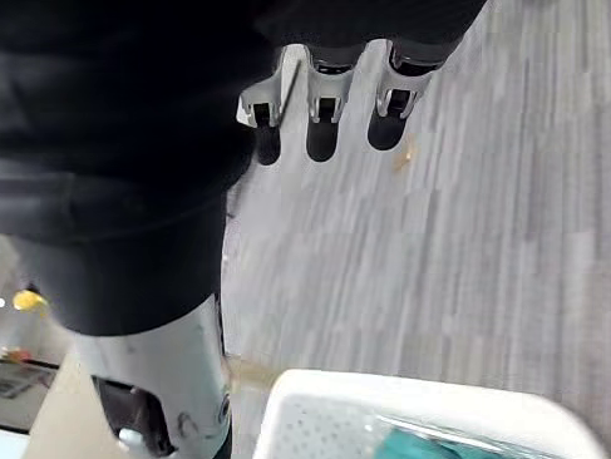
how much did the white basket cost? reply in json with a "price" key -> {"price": "can't tell from the photo"}
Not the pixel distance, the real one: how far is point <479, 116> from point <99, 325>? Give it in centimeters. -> Around 121.1 cm
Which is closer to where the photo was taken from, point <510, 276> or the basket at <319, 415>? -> The basket at <319, 415>
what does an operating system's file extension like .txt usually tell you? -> it usually tells you what type of file it is, so .txt means plain text.
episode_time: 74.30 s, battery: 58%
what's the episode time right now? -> the episode time is 74.30 s.
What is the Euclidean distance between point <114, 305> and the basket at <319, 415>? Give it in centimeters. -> Around 32.2 cm
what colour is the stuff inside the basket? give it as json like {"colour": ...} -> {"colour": "teal"}
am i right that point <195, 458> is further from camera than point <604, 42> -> No
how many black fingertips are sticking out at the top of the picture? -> there are three black fingertips.
